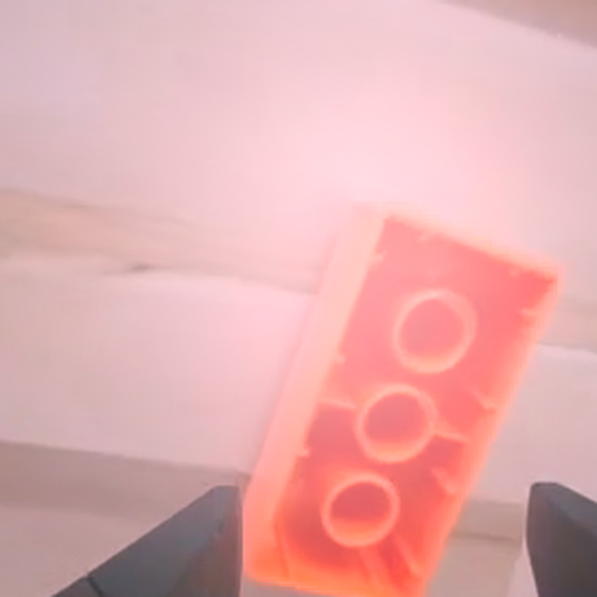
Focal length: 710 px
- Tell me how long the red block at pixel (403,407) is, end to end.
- 6.6 centimetres.
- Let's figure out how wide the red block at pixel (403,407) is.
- 3.7 centimetres.
